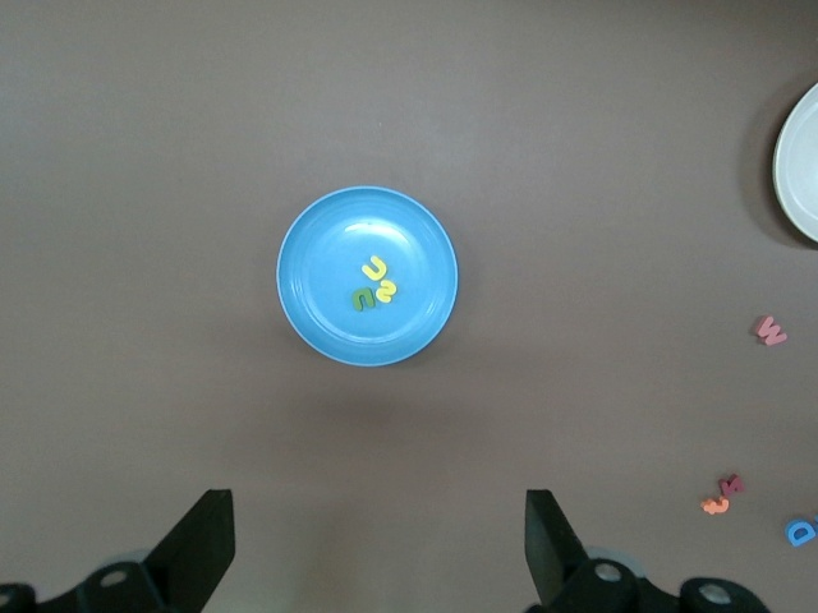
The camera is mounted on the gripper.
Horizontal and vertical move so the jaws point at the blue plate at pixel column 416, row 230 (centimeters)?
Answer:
1.3 cm right and 11.9 cm up
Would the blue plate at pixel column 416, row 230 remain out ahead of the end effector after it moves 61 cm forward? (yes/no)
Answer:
no
